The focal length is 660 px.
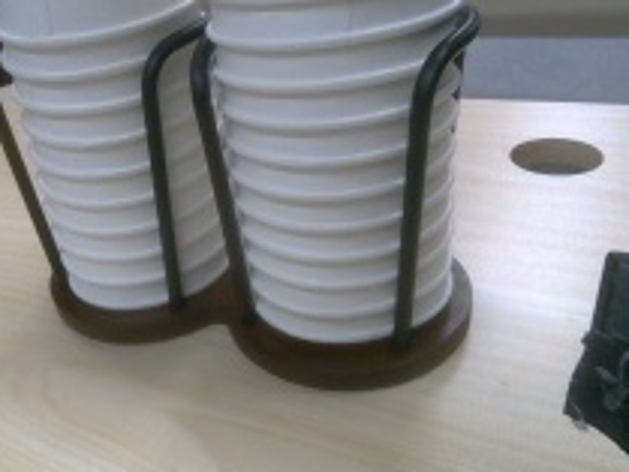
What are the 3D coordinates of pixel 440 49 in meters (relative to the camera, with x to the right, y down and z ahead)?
(0.037, -0.056, 0.205)

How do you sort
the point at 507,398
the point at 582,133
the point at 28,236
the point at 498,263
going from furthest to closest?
the point at 582,133 > the point at 28,236 > the point at 498,263 > the point at 507,398

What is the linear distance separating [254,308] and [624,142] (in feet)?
0.87

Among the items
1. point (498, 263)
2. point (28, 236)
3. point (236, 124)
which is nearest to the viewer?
point (236, 124)

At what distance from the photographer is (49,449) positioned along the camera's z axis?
24.3 cm

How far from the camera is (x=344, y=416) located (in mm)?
251

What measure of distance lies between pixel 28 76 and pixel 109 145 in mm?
40

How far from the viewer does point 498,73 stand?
2216 millimetres

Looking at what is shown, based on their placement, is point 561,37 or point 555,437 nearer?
point 555,437

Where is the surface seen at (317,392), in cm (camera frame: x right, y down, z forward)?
(0.0, 6.2, 26.2)

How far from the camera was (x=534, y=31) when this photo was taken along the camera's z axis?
151.9 centimetres

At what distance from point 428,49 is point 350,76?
0.088 ft

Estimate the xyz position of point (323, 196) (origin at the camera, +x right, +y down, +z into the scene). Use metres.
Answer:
(0.002, -0.013, 0.223)

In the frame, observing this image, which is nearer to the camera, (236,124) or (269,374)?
(236,124)

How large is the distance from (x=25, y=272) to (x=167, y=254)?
0.416 feet

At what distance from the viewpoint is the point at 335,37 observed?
0.20 metres

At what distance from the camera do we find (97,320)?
29.1cm

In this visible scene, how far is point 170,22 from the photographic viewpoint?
237mm

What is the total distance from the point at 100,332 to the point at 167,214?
0.231 ft

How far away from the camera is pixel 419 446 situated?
0.24 metres

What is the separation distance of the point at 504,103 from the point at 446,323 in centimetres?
26.1

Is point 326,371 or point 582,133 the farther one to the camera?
point 582,133

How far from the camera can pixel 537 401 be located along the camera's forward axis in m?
0.25
